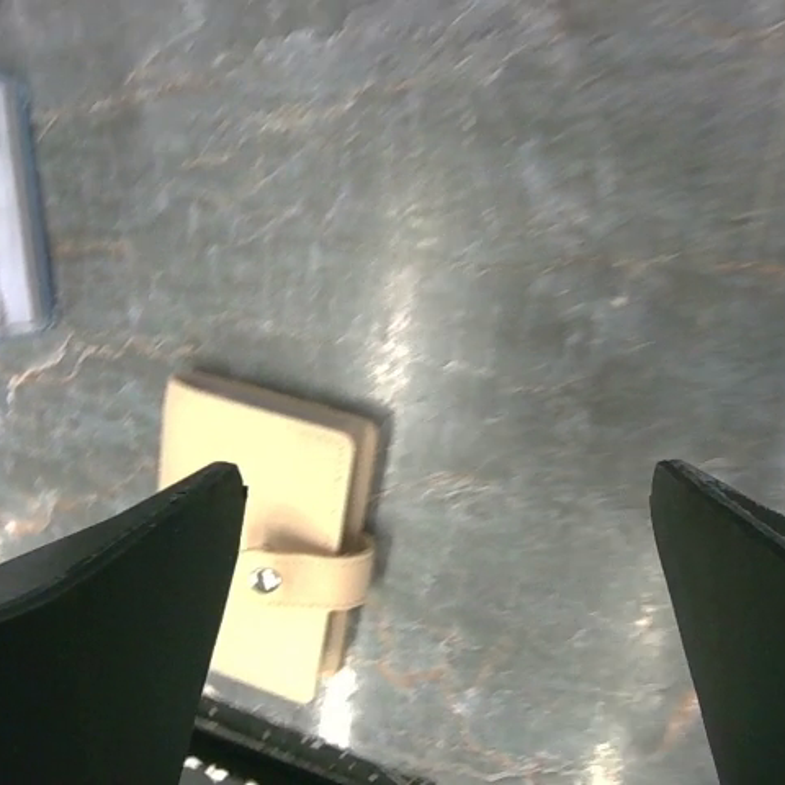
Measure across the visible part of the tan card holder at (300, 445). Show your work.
True size ~ 10.8 cm
Edge pixels: (253, 684), (275, 393)
Apparent size = sqrt((275 - 253)**2 + (684 - 393)**2) = 292 px
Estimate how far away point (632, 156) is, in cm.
20.0
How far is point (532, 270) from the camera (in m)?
0.215
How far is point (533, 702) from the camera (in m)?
0.247
